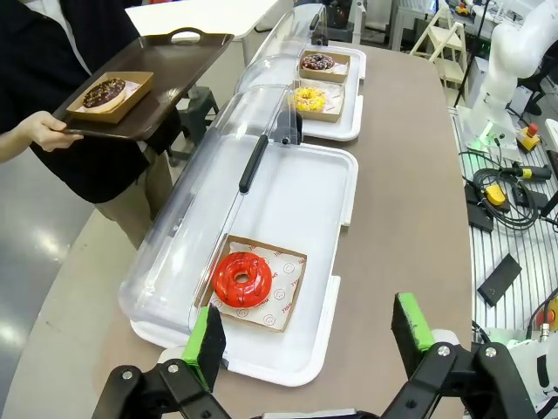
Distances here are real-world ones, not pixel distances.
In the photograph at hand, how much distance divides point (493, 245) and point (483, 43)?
1.915 metres

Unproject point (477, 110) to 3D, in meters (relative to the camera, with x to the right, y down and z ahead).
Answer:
(0.653, -0.336, 0.850)

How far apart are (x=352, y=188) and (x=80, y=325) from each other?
1.488m

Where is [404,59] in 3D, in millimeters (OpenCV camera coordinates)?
(435, -524, 930)

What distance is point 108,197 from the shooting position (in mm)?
843

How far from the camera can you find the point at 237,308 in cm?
46.3

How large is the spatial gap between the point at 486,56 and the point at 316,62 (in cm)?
175.0

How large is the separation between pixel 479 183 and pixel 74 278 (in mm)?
1892

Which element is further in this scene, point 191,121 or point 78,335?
point 191,121

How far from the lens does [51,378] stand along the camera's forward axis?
1132mm

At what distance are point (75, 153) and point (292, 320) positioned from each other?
2.087 ft

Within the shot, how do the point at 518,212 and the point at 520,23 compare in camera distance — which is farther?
the point at 520,23

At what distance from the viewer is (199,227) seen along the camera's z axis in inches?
14.17

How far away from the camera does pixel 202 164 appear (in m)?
0.446

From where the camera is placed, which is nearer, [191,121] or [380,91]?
[380,91]

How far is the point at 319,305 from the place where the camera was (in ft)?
1.544

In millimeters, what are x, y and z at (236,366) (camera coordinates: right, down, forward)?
(-57, 214, 404)

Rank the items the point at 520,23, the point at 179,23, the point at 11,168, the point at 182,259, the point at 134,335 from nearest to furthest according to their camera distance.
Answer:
the point at 182,259 < the point at 134,335 < the point at 179,23 < the point at 520,23 < the point at 11,168

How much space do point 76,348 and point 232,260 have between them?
4.380 feet

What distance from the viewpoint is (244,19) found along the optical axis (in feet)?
3.964

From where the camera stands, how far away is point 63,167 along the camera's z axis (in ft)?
2.200

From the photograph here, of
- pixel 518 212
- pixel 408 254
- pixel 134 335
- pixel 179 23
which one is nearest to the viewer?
pixel 134 335

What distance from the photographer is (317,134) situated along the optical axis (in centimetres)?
66.8
